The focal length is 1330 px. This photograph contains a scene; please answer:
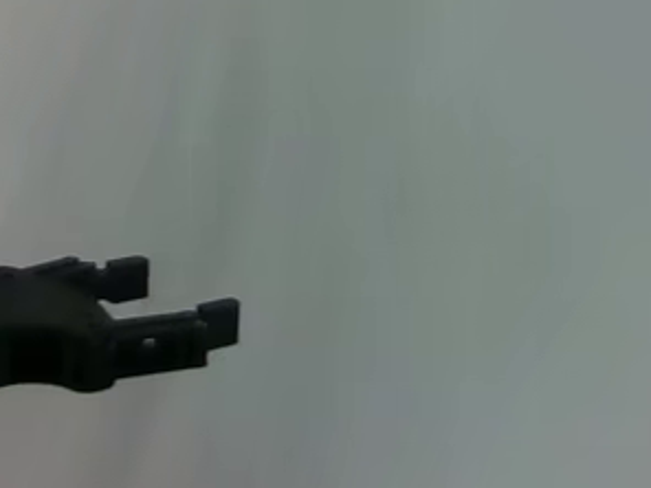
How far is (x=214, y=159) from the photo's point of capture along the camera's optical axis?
3.164 feet

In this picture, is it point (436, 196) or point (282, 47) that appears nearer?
point (436, 196)

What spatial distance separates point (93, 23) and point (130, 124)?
0.519 feet

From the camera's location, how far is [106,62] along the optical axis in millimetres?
1163

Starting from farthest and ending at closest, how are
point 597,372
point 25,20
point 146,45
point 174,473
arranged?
point 25,20 > point 146,45 > point 174,473 > point 597,372

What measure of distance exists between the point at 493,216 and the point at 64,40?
26.49 inches

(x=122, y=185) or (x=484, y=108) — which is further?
(x=122, y=185)

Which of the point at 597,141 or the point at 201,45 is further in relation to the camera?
the point at 201,45

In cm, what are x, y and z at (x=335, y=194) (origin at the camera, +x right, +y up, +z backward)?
(0.6, 3.1, -82.9)

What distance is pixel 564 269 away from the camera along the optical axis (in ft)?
2.15

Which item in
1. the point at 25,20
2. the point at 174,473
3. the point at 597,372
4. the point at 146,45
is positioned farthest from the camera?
the point at 25,20

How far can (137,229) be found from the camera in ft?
3.42

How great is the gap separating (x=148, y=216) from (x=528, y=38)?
0.41 m

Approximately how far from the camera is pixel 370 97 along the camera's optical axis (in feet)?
2.69

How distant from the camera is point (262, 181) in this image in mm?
901

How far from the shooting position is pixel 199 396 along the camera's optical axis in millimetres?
908

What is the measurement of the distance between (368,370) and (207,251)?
221mm

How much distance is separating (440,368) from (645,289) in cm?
14.1

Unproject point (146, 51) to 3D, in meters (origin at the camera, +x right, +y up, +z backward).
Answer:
(-0.147, 0.158, -1.103)

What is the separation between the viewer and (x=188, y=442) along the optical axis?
90.8 centimetres

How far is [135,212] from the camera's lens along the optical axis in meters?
1.05

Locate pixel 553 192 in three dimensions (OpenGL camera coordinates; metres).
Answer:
(0.116, 0.026, -0.673)

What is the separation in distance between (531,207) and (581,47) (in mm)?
86
